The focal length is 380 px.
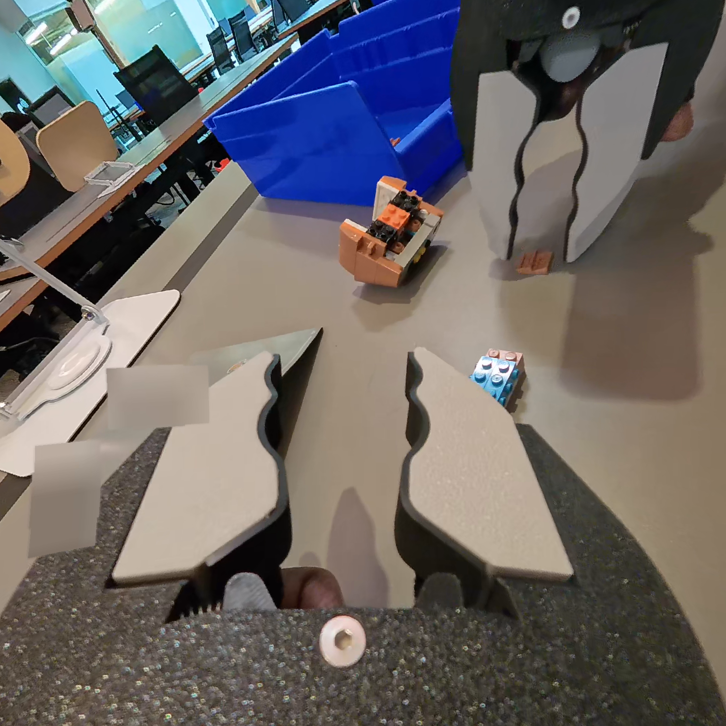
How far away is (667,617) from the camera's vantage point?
2.20 inches

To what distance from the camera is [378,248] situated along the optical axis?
9.68 inches

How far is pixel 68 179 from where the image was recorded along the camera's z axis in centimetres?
157.8

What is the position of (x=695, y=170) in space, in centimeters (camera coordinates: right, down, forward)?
(19.1, -11.1, 23.5)

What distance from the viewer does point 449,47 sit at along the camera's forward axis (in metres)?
0.410

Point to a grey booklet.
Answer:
(285,345)

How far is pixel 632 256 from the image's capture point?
21.1 cm

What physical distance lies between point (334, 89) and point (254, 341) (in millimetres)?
187

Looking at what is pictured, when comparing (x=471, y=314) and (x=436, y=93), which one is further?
(x=436, y=93)

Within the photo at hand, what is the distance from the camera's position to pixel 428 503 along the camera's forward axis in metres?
0.072

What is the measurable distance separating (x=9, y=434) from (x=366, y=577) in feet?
1.307

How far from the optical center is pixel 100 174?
169.7 cm

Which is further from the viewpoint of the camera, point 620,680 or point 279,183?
point 279,183

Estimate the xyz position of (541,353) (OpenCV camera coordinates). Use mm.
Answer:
(87, -4, 193)

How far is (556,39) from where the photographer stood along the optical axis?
174mm

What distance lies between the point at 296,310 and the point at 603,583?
10.74 inches

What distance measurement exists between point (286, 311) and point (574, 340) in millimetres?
207

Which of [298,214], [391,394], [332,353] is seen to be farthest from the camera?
[298,214]
